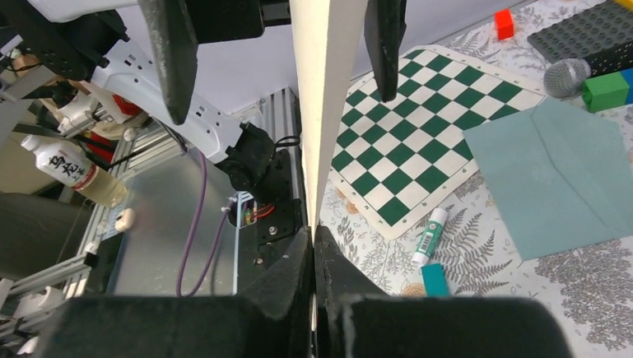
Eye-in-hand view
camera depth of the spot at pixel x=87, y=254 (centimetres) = 76.3
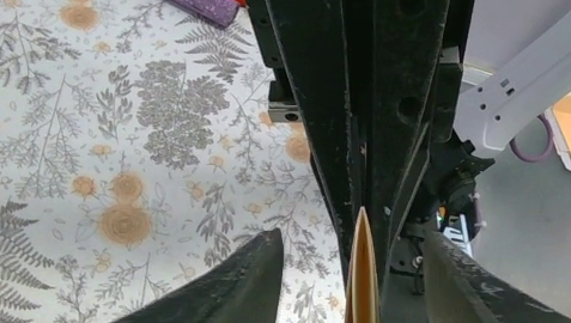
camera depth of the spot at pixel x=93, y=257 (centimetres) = 48.9
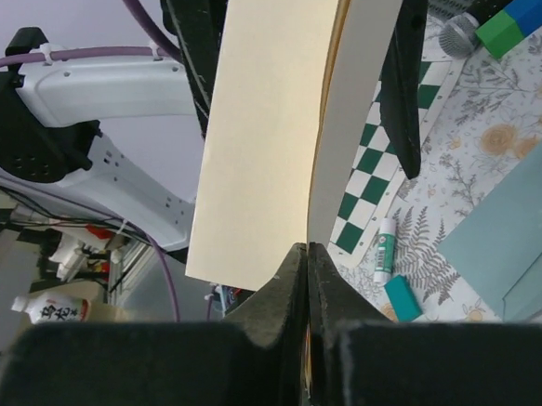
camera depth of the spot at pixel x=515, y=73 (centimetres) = 44.2
